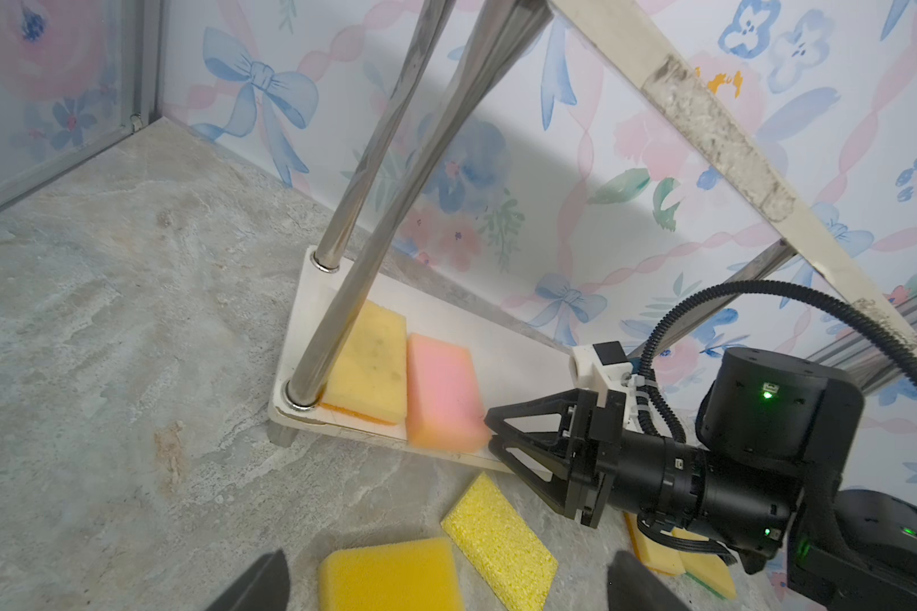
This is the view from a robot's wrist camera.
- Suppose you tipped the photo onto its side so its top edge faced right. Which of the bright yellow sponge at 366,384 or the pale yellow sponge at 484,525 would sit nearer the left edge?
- the pale yellow sponge
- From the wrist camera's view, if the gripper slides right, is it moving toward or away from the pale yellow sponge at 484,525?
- toward
